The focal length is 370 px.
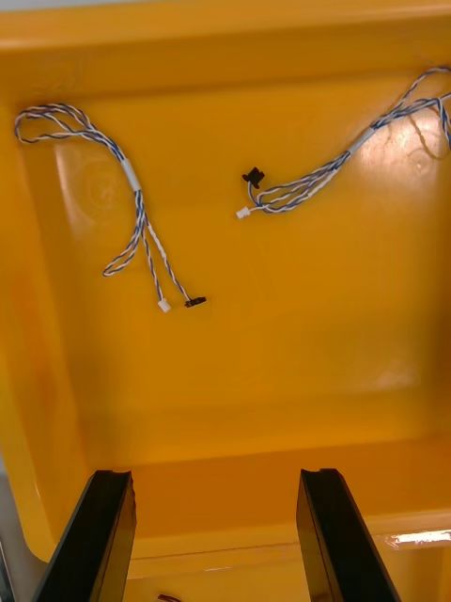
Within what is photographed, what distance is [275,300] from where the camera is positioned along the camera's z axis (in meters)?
0.264

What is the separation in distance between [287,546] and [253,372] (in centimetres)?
11.6

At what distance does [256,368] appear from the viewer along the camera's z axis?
0.277 meters

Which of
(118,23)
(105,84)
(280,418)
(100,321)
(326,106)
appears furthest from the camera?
(280,418)

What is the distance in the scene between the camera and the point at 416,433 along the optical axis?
0.980 ft

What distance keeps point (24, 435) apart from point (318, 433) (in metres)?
0.211

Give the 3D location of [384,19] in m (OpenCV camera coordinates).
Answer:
(0.076, -0.128, 0.167)

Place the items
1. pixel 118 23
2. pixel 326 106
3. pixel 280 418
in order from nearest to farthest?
pixel 118 23 → pixel 326 106 → pixel 280 418

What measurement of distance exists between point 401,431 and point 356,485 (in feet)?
0.217

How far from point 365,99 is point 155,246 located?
0.164m

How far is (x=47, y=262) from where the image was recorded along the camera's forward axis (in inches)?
9.86

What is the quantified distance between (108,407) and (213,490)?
9.9cm

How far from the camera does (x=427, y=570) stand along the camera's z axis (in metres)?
0.339

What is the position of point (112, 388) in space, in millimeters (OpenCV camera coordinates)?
(-79, 65, 277)

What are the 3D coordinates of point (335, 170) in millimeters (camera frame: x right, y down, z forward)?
(77, -85, 240)

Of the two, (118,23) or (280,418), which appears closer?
(118,23)

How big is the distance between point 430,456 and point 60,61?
1.160ft

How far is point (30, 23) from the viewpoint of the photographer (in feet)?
0.534

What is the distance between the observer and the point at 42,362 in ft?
0.796

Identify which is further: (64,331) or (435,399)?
(435,399)

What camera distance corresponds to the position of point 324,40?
181 millimetres

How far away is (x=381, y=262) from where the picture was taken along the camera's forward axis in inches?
10.23
